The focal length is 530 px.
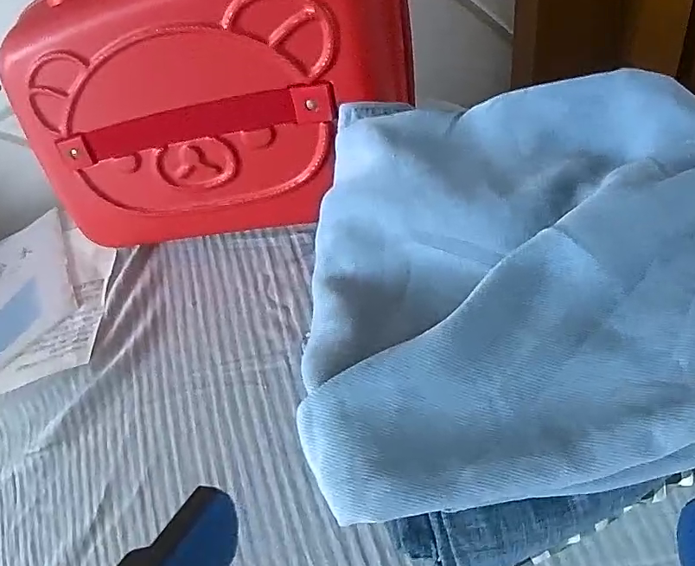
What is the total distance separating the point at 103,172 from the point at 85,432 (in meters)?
0.182

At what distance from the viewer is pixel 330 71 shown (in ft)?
1.020

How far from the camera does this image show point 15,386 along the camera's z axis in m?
0.364

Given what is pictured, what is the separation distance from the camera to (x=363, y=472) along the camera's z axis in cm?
15.5

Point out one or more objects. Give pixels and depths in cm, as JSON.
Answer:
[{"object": "glossy red case", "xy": [212, 101], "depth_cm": 32.2}]

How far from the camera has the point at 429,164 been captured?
0.239 meters

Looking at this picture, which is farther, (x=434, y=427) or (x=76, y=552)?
(x=76, y=552)

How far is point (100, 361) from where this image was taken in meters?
0.369

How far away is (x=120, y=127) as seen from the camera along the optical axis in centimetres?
33.0

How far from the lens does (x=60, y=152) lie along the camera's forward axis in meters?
0.340

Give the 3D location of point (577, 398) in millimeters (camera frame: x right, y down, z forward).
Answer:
(73, 37, 157)

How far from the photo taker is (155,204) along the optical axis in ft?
1.254

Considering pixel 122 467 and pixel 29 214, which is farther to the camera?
pixel 29 214

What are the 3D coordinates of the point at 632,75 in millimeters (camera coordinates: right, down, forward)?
(150, -119, 248)

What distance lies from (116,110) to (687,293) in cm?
34.2

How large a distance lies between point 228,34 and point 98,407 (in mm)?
258

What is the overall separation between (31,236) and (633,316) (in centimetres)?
53.3

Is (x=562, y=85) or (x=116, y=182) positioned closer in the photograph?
(x=562, y=85)
